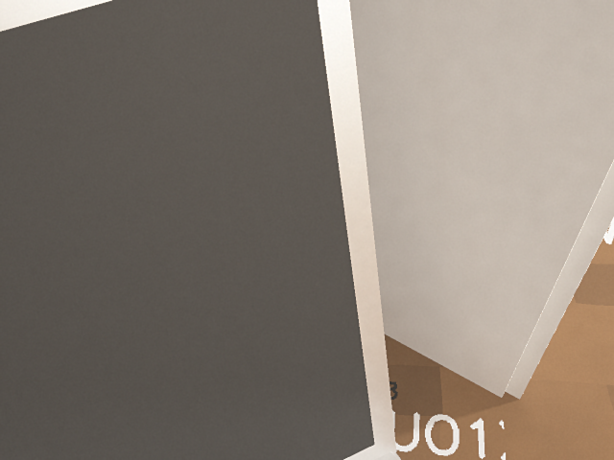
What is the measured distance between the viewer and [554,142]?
0.221 meters

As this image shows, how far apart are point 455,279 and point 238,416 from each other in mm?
95

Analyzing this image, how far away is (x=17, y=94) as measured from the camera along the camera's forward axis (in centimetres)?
17.6

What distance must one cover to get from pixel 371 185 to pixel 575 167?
0.257 ft

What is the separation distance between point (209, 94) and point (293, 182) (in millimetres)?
38

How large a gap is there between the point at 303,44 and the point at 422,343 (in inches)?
6.85

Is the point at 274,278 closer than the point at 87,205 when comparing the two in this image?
No

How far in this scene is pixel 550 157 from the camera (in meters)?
0.226

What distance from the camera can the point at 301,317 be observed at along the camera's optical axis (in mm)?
248

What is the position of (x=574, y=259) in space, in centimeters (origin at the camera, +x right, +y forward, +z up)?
(8.6, 25.4, -0.9)

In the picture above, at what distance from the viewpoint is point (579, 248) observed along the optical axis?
0.818 feet

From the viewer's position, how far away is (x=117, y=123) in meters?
0.189

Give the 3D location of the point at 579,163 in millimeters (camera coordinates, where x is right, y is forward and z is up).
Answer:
(77, 221, 19)

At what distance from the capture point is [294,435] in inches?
10.78

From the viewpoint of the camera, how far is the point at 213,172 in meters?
0.208

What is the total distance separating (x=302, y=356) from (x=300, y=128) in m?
0.081

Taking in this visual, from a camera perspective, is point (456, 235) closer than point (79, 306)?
No

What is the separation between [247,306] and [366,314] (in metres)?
0.045

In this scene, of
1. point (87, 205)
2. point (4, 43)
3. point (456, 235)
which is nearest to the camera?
point (4, 43)

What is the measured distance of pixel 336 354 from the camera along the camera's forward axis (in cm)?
26.3

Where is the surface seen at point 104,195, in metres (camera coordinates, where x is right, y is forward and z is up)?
(-0.051, 0.197, 0.009)

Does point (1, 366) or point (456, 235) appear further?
point (456, 235)

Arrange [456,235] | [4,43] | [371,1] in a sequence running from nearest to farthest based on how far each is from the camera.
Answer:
[4,43], [371,1], [456,235]
